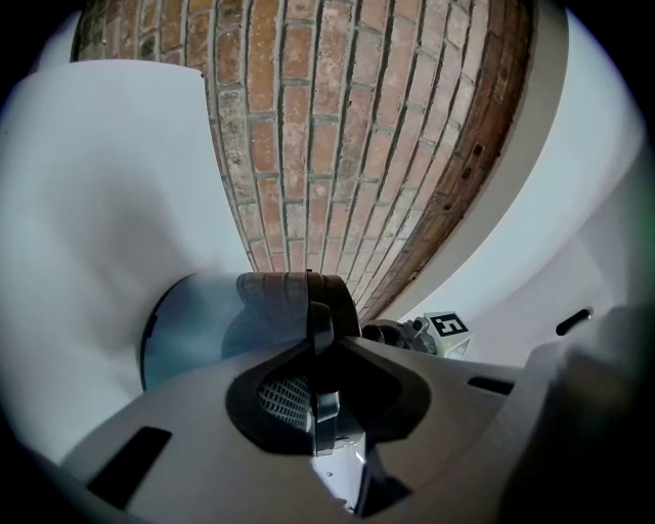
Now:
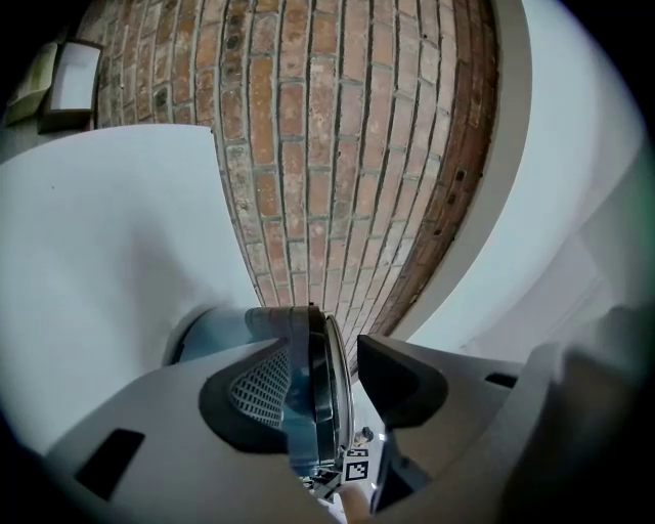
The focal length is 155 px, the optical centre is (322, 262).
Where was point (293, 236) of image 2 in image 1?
[291, 197]
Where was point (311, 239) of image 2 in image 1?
[311, 201]
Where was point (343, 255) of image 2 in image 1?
[345, 222]
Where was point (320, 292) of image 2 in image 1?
[318, 261]
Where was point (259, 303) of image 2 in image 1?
[252, 270]
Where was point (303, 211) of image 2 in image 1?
[304, 167]
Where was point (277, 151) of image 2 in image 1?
[278, 97]
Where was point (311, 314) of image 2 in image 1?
[310, 282]
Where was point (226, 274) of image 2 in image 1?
[214, 237]
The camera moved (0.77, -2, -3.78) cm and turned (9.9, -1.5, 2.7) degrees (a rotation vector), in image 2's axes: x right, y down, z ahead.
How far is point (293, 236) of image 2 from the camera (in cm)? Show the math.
In image 1: (291, 197)
Lens distortion: small
Corrected for the turn = (291, 197) rotated by (-9.9, 1.5, -2.7) degrees = (295, 228)
Disparity in y = 228 - 236 = -8 px, too small to triangulate
Estimated depth ≈ 40.3 cm
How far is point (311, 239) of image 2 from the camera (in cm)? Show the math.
In image 1: (311, 201)
Lens distortion: small
Corrected for the turn = (311, 201) rotated by (-9.9, 1.5, -2.7) degrees = (313, 231)
Disparity in y = 231 - 239 = -8 px, too small to triangulate
Estimated depth ≈ 41.5 cm
